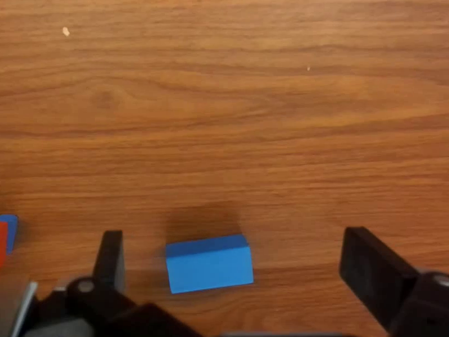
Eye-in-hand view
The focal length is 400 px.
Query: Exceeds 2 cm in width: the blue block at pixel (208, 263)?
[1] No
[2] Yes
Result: [2]
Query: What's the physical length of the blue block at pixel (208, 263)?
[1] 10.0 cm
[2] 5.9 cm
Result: [2]
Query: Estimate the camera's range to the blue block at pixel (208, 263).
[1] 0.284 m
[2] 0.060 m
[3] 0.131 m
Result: [1]
